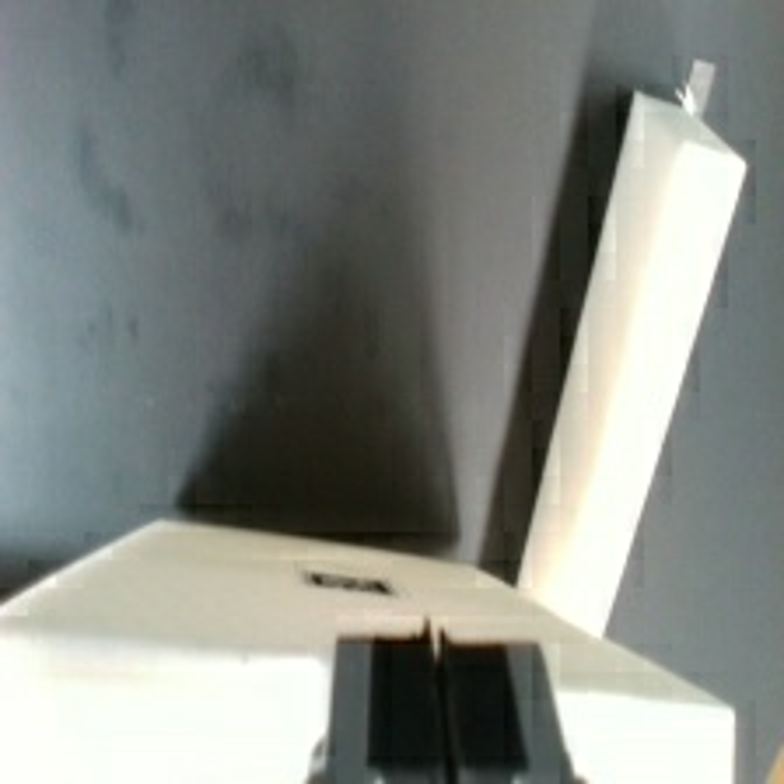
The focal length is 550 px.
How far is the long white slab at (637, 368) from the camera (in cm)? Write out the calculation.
Physical span ≈ 3.5 cm
Edge pixels: (575, 354), (680, 379)
Apparent span = √((680 - 575)² + (379 - 354)²) = 108 px
Depth = focal length · physical span / apparent span = 550 · 3.5 / 108 = 17.8 cm
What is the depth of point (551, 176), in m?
0.185
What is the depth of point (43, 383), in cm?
18.5
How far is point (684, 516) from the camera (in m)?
0.240
